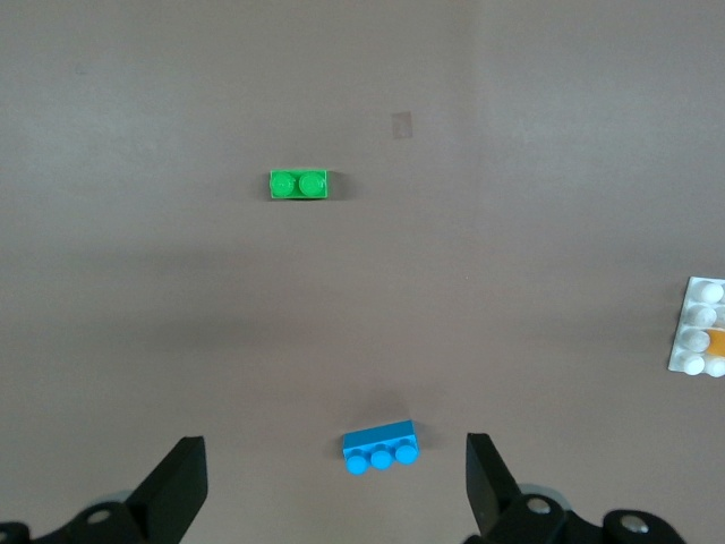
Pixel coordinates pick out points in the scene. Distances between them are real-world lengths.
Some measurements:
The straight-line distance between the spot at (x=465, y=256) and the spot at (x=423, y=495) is 34.1 cm.
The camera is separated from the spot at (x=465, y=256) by 54.3 cm.
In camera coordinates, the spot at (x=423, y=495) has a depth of 61.1 cm.
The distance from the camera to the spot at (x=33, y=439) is 58.3 cm.
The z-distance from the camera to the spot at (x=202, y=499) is 17.1 cm.
